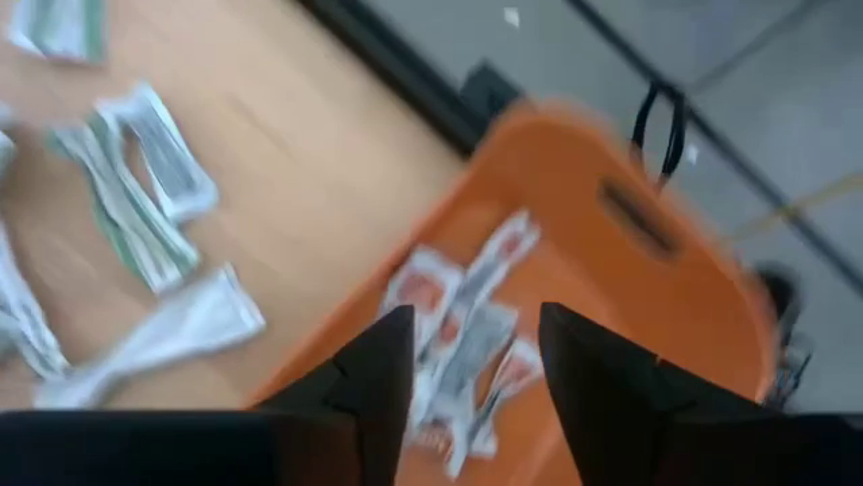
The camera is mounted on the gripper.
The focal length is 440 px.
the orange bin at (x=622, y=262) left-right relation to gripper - Right
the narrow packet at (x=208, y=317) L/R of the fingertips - Left
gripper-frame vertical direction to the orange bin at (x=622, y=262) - Down
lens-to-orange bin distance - 206 mm
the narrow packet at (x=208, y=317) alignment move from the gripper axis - Left by 107 mm; down by 39 mm
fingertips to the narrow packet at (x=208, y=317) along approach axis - 68 mm
